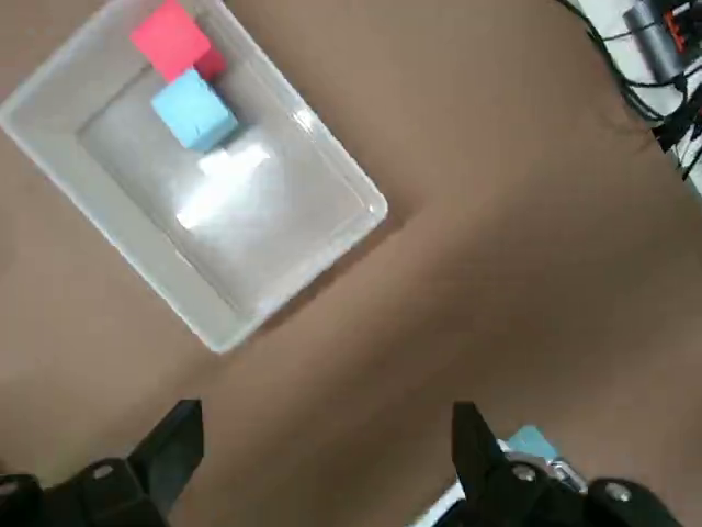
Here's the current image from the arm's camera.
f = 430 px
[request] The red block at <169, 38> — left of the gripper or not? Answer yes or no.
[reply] yes
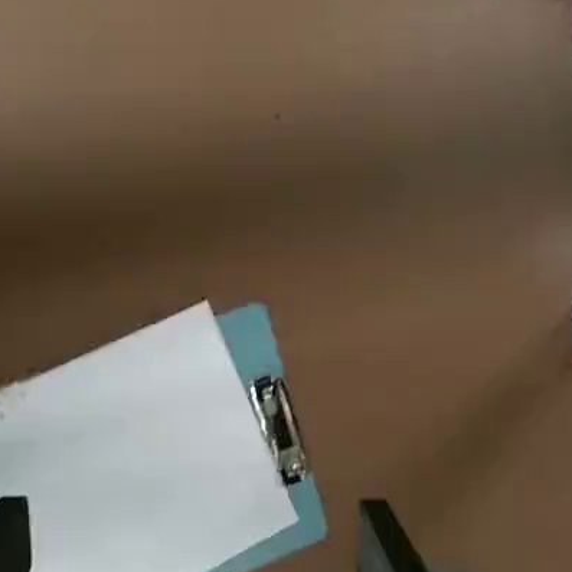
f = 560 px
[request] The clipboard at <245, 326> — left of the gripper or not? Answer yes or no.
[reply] no
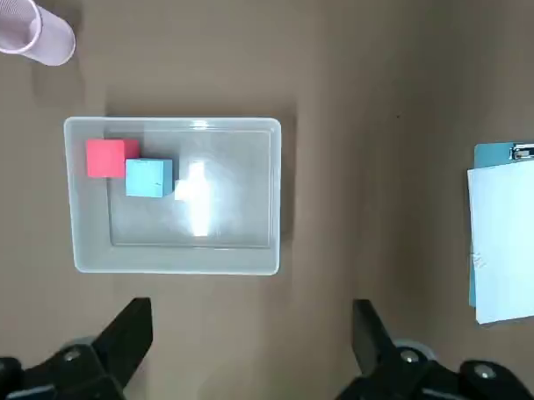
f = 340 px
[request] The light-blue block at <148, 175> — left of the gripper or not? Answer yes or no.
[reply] yes
